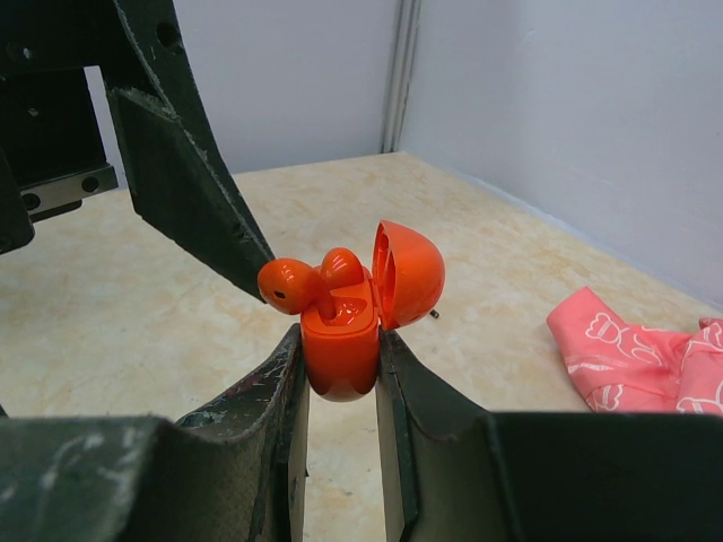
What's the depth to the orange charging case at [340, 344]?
approximately 10.8 centimetres

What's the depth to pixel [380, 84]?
approximately 87.9 centimetres

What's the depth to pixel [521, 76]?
approximately 68.5 centimetres

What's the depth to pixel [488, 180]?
approximately 79.2 centimetres

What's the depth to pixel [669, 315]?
approximately 51.2 centimetres

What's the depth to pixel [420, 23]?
approximately 82.4 centimetres

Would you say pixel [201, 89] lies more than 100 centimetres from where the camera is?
no

